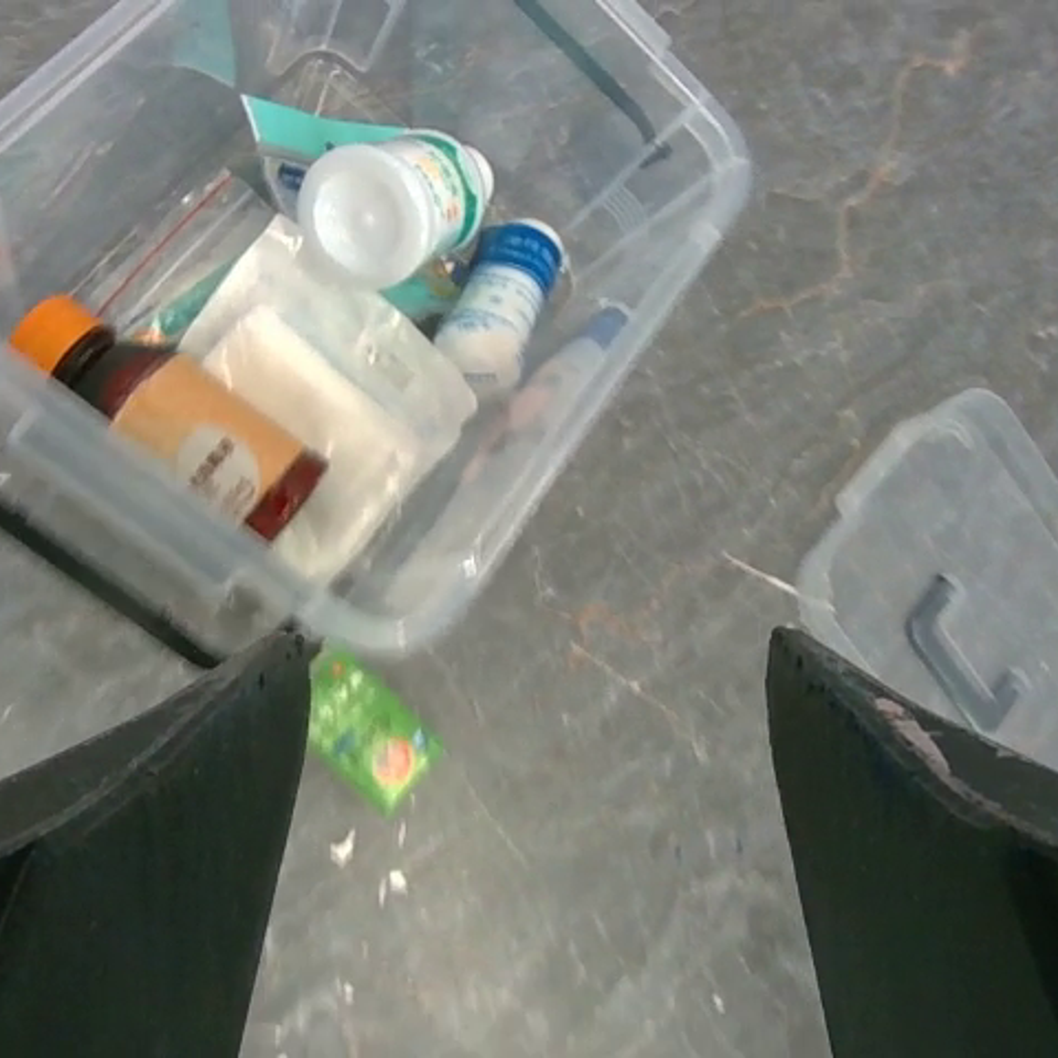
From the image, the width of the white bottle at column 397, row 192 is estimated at 1.7 inches.
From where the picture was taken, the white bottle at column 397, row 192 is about 12.2 inches away.
